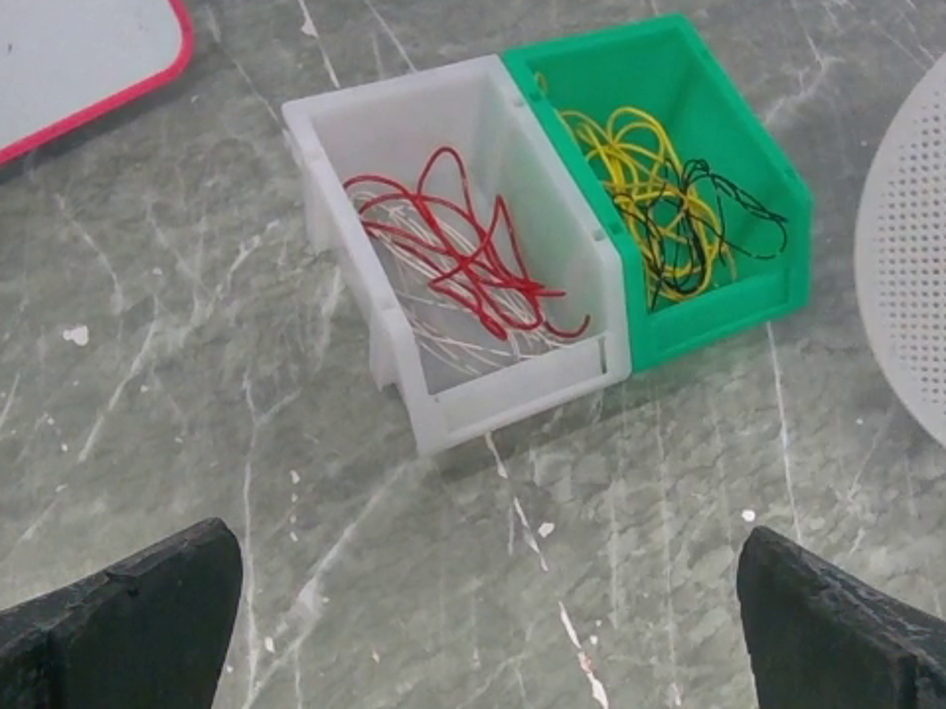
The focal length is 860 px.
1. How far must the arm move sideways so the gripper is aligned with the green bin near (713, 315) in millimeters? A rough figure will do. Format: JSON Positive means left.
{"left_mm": -108}
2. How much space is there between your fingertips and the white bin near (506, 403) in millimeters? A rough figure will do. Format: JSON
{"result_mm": 274}
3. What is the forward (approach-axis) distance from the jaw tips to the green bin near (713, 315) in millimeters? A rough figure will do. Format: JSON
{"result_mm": 263}
